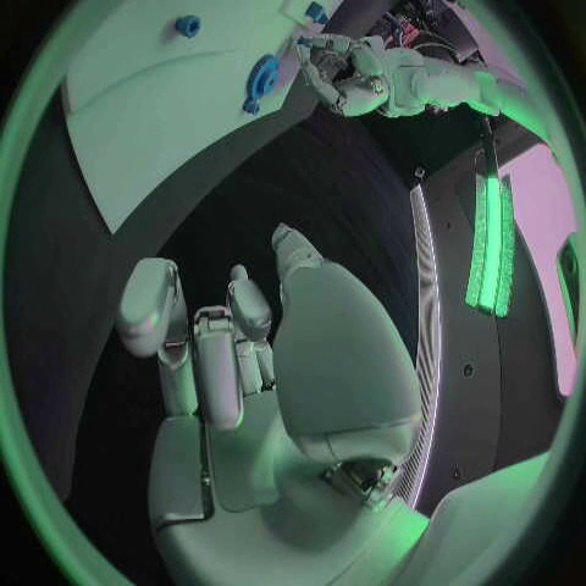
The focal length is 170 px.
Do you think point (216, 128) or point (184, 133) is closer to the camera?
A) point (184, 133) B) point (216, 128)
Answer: A) point (184, 133)
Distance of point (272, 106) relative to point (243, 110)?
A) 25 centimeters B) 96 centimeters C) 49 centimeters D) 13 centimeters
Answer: D) 13 centimeters
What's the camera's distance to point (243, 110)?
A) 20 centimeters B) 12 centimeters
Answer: A) 20 centimeters
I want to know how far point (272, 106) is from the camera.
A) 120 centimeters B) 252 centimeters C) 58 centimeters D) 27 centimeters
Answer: D) 27 centimeters
